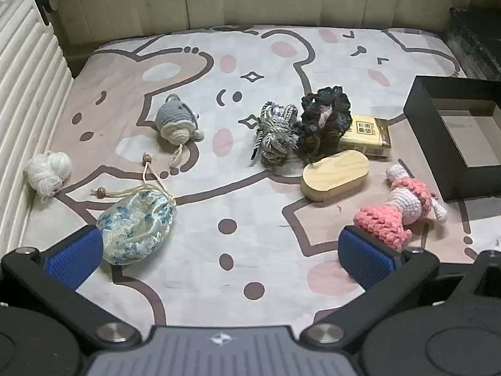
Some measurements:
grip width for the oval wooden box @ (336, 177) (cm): 4.9
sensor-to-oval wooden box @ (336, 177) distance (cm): 40.8
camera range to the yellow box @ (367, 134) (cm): 44.5
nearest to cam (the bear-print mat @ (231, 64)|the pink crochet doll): pink crochet doll
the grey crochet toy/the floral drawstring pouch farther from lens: grey crochet toy
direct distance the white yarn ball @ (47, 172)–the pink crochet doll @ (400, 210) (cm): 43.6
